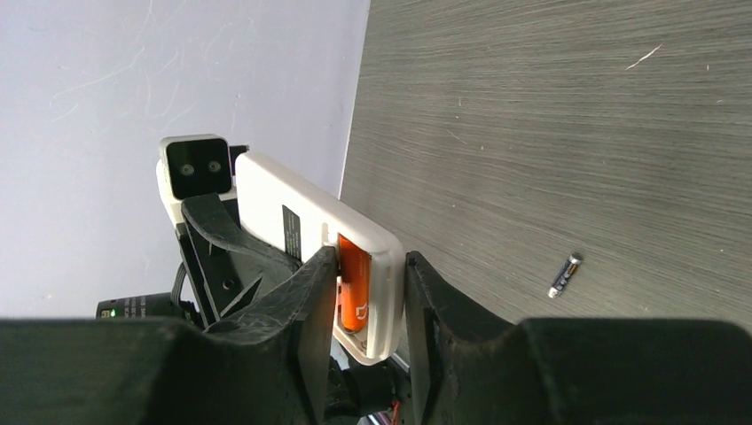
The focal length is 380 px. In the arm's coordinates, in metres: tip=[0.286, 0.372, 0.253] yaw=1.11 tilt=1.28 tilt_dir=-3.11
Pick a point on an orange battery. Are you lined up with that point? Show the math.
Orange battery: at (353, 282)
Spot straight below the gripper: (646, 259)
Error right in the image ≈ 0.005 m (measured parallel to the ground, though from here the point appears left of the landing spot)
Error up in the image ≈ -0.010 m
Image right, in the arm's axes = (cos(yaw), sin(yaw)) = (cos(1.11), sin(1.11)) = (0.445, 0.896)
Image up, in the arm's axes = (-sin(yaw), cos(yaw)) = (-0.896, 0.445)
Move = error right × image right + error up × image up = 0.005 × (0.445, 0.896) + (-0.010) × (-0.896, 0.445) = (0.011, 0.000) m
New position = tip + move = (0.286, 0.372) + (0.011, 0.000) = (0.297, 0.372) m
Distance to move = √(0.011² + 0.000²) = 0.011 m
Lined up (within 0.02 m)? 0.011 < 0.02, so yes
